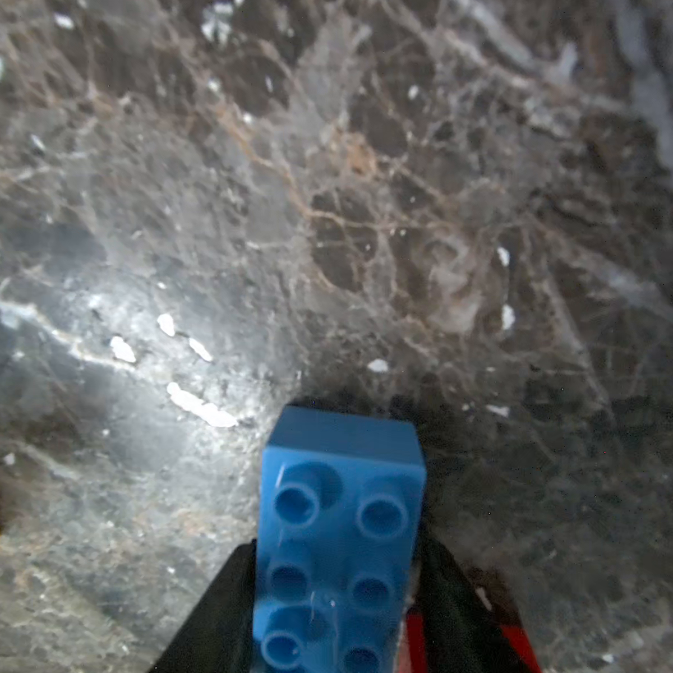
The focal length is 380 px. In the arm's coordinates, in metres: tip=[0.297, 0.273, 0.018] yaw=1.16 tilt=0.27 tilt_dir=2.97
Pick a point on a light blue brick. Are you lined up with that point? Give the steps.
Light blue brick: pixel (339, 524)
Spot straight below the gripper: (335, 561)
Error right in the picture ≈ 0.002 m
Error up in the picture ≈ 0.017 m
Picture right, in the arm's axes = (cos(yaw), sin(yaw)) = (cos(1.16), sin(1.16)) = (0.399, 0.917)
Picture up, in the arm's axes = (-sin(yaw), cos(yaw)) = (-0.917, 0.399)
Move = error right × picture right + error up × picture up = 0.002 × (0.399, 0.917) + 0.017 × (-0.917, 0.399) = (-0.015, 0.009) m
Target = tip + move = (0.297, 0.273) + (-0.015, 0.009) = (0.282, 0.282) m
Distance to move = √((-0.015)² + 0.009²) = 0.017 m
Lined up (within 0.02 m)? 0.017 < 0.02, so yes
